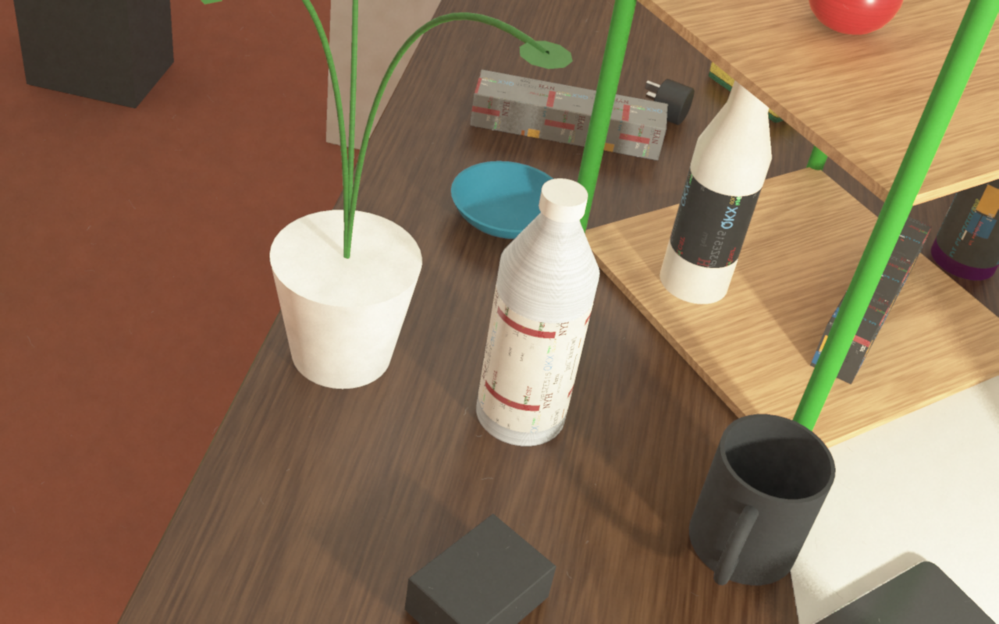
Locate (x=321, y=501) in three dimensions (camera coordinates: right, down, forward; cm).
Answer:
(-12.3, 13.1, 83.1)

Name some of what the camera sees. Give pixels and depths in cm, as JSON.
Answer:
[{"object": "bowl", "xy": [499, 196], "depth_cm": 111.1}, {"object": "bottle", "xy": [718, 200], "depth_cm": 95.3}]

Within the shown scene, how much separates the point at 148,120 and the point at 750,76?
5.676 feet

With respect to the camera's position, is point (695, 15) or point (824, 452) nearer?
point (824, 452)

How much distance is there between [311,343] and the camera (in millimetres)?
876

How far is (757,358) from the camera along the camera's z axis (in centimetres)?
98.3

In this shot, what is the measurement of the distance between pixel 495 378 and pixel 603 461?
10.6 centimetres

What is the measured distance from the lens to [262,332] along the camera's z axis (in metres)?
1.932

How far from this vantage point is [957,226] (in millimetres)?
1095

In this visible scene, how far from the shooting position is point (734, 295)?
3.410 ft

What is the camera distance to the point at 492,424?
0.890 meters

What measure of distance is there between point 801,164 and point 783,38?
1.191ft

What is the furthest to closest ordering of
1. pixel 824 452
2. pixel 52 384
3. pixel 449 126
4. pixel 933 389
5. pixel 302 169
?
pixel 302 169 > pixel 52 384 > pixel 449 126 > pixel 933 389 > pixel 824 452

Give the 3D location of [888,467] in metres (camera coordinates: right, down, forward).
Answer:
(0.298, 0.119, 0.921)

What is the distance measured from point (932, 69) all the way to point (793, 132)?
39.5 cm

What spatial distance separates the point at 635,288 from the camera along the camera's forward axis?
1.030 m

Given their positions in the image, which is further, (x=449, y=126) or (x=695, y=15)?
(x=449, y=126)

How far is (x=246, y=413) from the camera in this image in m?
0.882
